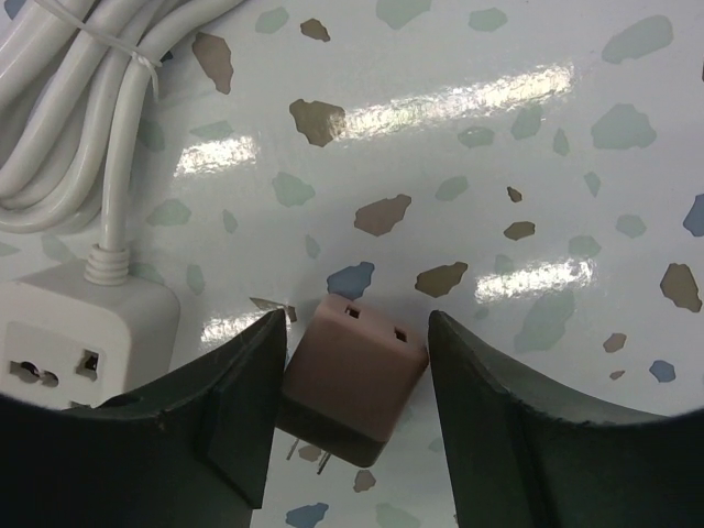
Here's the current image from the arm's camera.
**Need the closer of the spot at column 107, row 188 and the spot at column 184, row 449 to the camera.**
The spot at column 184, row 449.

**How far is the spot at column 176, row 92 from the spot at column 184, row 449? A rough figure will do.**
127 mm.

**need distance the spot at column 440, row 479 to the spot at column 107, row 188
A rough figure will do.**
162 mm.

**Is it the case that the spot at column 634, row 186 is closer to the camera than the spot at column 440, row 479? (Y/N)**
Y.

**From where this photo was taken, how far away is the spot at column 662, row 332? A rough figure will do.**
151 mm.

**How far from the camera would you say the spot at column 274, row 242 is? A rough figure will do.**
157 mm.

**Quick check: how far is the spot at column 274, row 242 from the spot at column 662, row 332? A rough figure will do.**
142 mm.

